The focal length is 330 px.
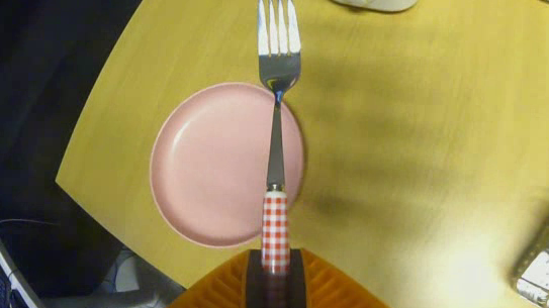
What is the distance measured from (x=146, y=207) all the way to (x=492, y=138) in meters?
0.45

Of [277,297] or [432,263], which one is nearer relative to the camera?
[277,297]

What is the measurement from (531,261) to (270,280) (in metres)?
0.27

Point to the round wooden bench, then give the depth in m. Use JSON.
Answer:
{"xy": [453, 114], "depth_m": 0.311}

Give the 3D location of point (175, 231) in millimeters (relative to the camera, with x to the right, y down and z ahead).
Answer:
(-131, 121, 419)

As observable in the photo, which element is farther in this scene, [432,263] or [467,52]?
[467,52]

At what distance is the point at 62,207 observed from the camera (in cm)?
106.1

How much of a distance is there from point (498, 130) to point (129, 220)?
0.50 m

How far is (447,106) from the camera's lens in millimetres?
316

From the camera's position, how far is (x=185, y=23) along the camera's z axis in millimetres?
513

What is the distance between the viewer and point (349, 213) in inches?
13.20

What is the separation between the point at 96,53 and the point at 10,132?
421mm

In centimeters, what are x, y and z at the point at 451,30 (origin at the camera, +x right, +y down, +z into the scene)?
(21.2, -16.5, 32.9)

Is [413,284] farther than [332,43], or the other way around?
[332,43]

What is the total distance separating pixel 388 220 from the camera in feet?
1.04

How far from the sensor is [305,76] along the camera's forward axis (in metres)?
0.40

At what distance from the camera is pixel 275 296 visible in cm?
12.3

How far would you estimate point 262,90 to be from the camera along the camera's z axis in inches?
15.07
